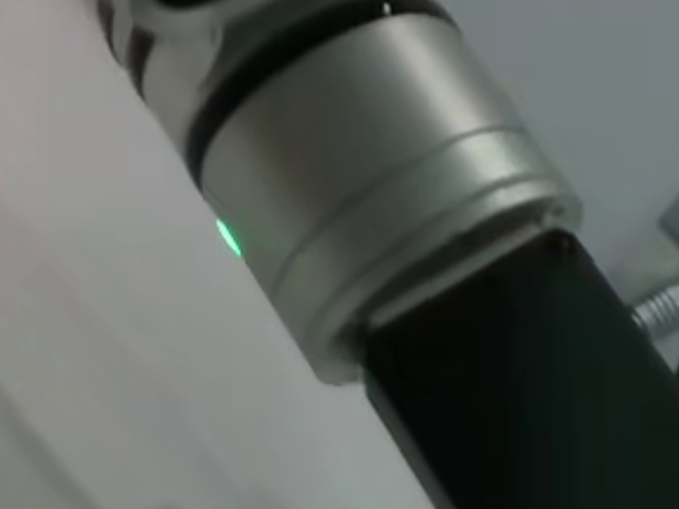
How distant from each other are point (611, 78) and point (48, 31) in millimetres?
514

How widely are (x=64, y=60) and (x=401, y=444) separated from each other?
1.464 feet

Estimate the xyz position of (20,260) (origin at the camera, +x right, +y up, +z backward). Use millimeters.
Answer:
(-88, -1, -415)

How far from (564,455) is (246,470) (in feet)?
0.61

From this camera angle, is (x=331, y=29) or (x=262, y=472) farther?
(x=262, y=472)

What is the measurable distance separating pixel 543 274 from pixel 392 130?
1.33 inches

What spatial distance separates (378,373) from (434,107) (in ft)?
0.14

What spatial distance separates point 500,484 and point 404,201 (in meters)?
0.05

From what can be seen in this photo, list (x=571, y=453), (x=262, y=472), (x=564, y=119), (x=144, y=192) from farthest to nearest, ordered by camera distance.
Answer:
1. (x=564, y=119)
2. (x=144, y=192)
3. (x=262, y=472)
4. (x=571, y=453)

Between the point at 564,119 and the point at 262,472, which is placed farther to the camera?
the point at 564,119

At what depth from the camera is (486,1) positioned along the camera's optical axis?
1034mm

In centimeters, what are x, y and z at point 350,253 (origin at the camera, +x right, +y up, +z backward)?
(0.2, 0.0, -22.8)

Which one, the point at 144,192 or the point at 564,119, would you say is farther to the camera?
the point at 564,119

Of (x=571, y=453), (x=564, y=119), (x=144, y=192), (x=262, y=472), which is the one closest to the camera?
(x=571, y=453)

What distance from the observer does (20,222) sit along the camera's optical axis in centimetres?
43.8

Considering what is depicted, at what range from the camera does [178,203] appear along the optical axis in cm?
56.5

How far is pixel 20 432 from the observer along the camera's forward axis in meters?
0.33

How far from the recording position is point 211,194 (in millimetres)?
251

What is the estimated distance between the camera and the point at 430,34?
244 mm

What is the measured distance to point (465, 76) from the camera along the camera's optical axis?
0.24m

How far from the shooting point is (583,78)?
105.8cm

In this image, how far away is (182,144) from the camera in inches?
10.00

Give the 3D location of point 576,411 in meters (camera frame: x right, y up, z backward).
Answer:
(0.037, -0.024, -0.219)
